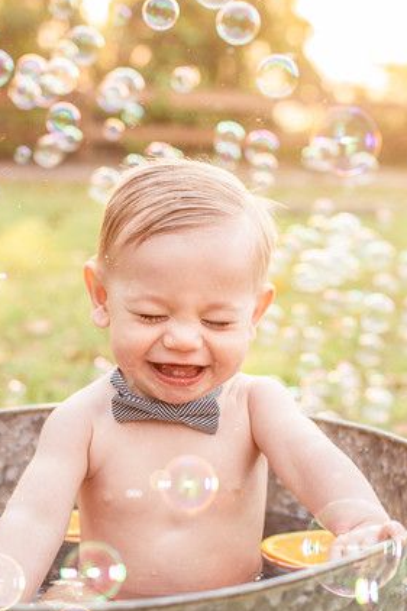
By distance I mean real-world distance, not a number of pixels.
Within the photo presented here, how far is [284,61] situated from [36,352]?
164cm

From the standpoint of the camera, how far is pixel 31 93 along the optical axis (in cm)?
282

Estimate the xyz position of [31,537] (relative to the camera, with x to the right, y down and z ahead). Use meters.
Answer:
(-0.22, 0.30, 1.44)

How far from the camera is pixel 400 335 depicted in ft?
14.6

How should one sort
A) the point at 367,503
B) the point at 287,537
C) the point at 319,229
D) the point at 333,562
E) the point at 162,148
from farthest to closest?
the point at 319,229 → the point at 162,148 → the point at 287,537 → the point at 367,503 → the point at 333,562

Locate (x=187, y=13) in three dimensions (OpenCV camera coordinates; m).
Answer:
(-0.15, -2.68, 10.47)

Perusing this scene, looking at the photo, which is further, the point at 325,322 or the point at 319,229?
the point at 319,229

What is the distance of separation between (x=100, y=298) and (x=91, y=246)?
4613 millimetres

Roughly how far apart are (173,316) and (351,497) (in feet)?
1.09

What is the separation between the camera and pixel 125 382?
1601 millimetres

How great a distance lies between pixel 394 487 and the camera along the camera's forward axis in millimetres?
1768

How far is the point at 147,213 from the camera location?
58.5 inches

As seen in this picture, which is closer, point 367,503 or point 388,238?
point 367,503

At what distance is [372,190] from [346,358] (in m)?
6.04

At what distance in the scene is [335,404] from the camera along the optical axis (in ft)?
11.2

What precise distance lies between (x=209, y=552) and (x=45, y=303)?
333cm

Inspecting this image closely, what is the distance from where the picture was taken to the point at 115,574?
1.54 meters

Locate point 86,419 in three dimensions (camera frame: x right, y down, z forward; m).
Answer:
(-0.16, 0.16, 1.56)

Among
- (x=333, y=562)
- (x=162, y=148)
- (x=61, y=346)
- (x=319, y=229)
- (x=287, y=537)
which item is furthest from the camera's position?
(x=319, y=229)

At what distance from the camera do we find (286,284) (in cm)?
547

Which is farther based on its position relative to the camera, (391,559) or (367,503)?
(367,503)

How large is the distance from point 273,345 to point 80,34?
1.65 meters

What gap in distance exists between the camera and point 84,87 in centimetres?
961
